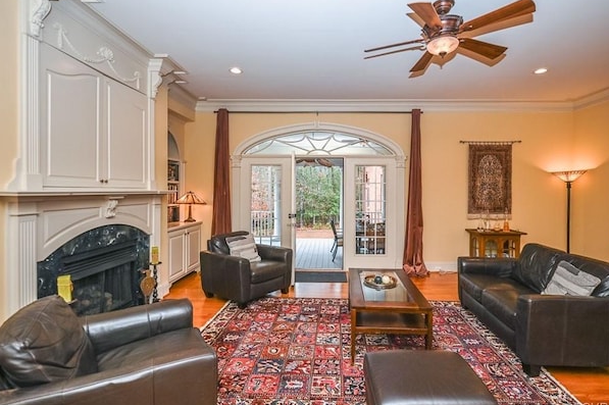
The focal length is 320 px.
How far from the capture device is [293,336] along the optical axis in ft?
10.0

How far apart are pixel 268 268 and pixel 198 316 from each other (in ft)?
3.17

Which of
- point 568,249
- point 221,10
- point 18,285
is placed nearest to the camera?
point 18,285

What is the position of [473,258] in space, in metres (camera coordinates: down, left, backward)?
(0.67, -2.02, -3.72)

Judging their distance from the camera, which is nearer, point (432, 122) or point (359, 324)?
point (359, 324)

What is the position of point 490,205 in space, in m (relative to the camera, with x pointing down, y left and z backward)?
(0.06, -3.24, -5.44)

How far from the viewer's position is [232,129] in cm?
566

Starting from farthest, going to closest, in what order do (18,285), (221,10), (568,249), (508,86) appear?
(568,249) → (508,86) → (221,10) → (18,285)

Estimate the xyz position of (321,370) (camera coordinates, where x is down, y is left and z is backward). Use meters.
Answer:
(1.32, -0.14, -2.47)

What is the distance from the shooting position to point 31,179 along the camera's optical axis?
2337 millimetres

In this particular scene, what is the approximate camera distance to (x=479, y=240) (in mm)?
5121

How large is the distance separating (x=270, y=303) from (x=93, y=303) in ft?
6.08

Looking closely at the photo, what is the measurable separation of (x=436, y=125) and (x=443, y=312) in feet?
10.9

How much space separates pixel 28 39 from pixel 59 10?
469 mm

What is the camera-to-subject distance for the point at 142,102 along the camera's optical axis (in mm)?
3676

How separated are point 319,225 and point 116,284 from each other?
804cm

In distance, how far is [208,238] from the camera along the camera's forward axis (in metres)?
5.73

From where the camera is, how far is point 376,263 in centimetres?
565

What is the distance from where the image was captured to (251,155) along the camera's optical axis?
562 centimetres

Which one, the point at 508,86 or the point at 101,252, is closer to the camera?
the point at 101,252

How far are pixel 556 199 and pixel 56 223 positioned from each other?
6977 millimetres

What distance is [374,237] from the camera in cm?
567
